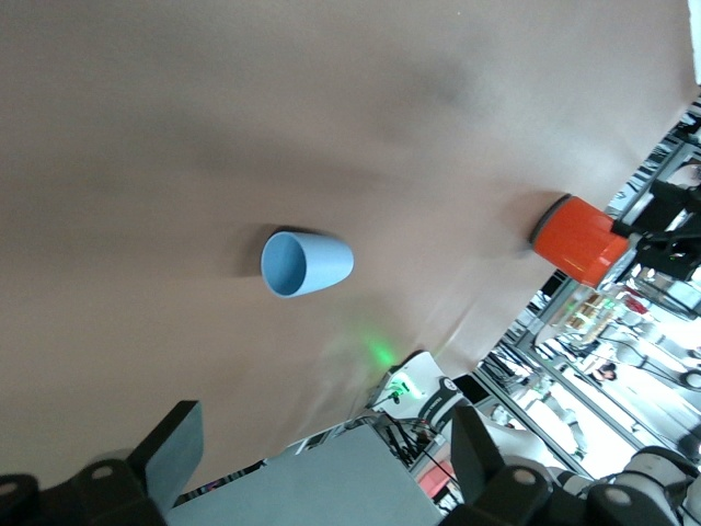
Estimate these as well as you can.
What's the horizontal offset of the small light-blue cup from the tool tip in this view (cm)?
That's 4.2 centimeters left.
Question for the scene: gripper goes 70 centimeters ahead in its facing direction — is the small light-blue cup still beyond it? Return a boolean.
False
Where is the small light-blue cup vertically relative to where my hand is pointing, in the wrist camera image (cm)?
Nudge it 3.7 centimeters up.
